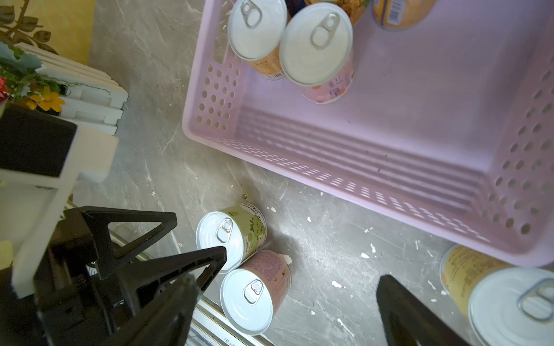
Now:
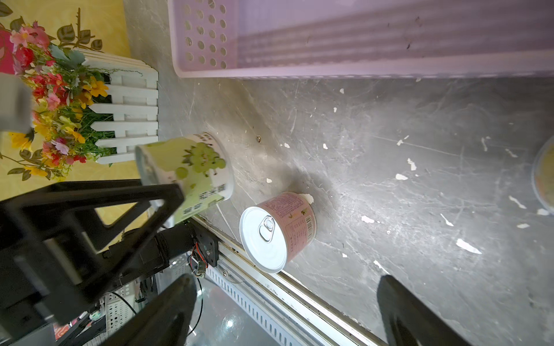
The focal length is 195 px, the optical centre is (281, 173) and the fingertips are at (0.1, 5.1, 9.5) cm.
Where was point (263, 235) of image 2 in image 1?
[248, 298]
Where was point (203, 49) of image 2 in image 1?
[212, 114]
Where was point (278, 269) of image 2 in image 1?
[259, 330]
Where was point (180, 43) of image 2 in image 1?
[194, 108]
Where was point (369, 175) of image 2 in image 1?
[341, 249]
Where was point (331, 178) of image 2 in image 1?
[311, 246]
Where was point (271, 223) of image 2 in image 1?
[259, 287]
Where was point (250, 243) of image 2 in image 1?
[231, 304]
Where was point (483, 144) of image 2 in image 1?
[416, 244]
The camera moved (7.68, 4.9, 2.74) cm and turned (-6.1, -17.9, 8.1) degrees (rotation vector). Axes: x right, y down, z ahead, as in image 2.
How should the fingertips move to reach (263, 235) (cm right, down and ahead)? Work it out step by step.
Match in image 1: (248, 298)
Lens distortion: small
With the camera's turn undone = (248, 298) rotated by (6.1, 17.9, -8.1) degrees = (325, 270)
Shift in x = 325 - 263 = 62 px
Pixels from centre = 325 - 281 = 44 px
Depth = (focal length * move right - pixels from centre * move ahead) / shift = (195 * 7.68 - 44 * 2.74) / 62 = (1497.6 - 120.56) / 62 = 1377.04 / 62 = 22.2 cm
Right of the camera ~ -2.0 cm
Down from the camera ~ 6.7 cm
Offset = (right, down, depth) - fingertips = (-2.0, 6.7, 22.2) - (0.1, 5.1, 9.5) = (-2.1, 1.6, 12.7) cm
Would the fingertips close on that exact spot? no
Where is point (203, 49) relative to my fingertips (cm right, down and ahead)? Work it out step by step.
Match in image 1: (212, 114)
Lens distortion: small
With the camera's turn undone = (212, 114) rotated by (6.1, 17.9, -8.1) degrees = (266, 101)
Shift in x = 266 - 203 = 63 px
Pixels from centre = 266 - 281 = -15 px
Depth = (focal length * move right - pixels from centre * move ahead) / shift = (195 * 7.68 - (-15) * 2.74) / 63 = (1497.6 - (-41.1)) / 63 = 1538.7 / 63 = 24.4 cm
Right of the camera ~ -9.8 cm
Down from the camera ~ -14.5 cm
Offset = (right, down, depth) - fingertips = (-9.8, -14.5, 24.4) - (0.1, 5.1, 9.5) = (-9.9, -19.6, 14.9) cm
Would the fingertips close on that exact spot? no
